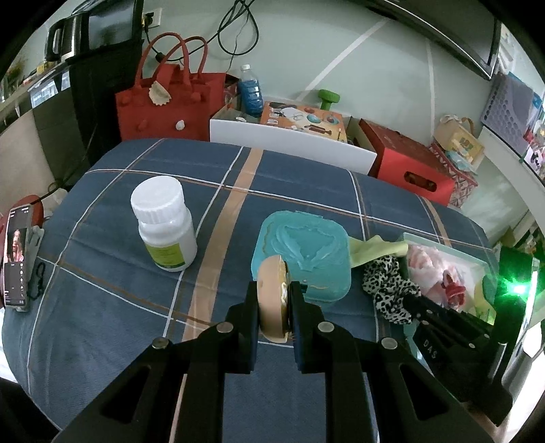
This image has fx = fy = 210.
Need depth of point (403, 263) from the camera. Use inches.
10 in

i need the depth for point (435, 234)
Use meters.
0.34 m

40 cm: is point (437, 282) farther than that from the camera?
no

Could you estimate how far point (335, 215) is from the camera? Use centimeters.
32 cm

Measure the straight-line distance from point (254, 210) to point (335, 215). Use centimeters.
13 cm

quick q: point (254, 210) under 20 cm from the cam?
no

